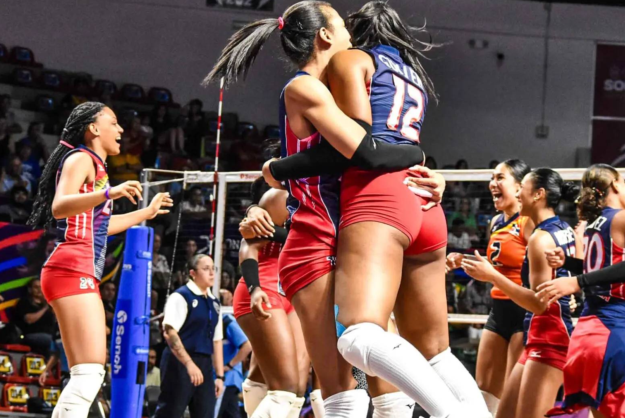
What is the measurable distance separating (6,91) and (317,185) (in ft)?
56.7

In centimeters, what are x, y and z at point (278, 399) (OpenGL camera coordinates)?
(-20, -114, -658)

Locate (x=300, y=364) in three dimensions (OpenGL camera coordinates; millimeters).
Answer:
(-71, -963, -6824)

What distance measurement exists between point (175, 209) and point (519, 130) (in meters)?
10.6

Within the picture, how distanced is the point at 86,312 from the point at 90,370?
319mm

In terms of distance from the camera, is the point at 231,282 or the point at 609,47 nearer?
the point at 231,282

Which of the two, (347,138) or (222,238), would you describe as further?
(222,238)

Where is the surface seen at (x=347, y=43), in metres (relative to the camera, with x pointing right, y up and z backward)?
(0.13, 0.63, -4.19)

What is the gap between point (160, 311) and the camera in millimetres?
15823

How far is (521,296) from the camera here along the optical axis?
231 inches

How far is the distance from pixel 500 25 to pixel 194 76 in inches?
254

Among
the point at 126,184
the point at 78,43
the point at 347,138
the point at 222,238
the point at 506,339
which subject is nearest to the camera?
the point at 347,138

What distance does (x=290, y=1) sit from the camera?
22.3 metres

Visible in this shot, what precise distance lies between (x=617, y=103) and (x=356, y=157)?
67.2ft

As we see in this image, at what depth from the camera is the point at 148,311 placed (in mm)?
9671

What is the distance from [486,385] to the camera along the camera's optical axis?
726 cm

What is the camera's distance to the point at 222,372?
10915 millimetres

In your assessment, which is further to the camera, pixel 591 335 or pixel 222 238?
pixel 222 238

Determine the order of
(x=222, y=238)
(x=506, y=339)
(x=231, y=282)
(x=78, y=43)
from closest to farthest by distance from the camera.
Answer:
1. (x=506, y=339)
2. (x=222, y=238)
3. (x=231, y=282)
4. (x=78, y=43)

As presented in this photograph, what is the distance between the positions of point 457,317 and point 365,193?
6.00 meters

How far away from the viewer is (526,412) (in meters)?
5.96

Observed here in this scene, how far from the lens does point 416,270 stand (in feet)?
13.6

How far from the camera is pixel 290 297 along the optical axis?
13.0 feet
